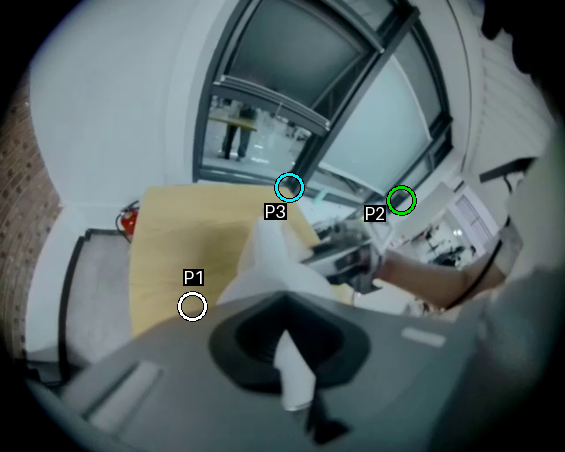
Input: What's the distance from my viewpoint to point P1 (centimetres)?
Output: Somewhere near 23 cm.
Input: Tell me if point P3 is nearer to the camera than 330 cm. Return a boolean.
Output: True
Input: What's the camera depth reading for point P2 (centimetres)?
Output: Close to 230 cm.
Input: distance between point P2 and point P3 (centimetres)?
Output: roughly 265 cm
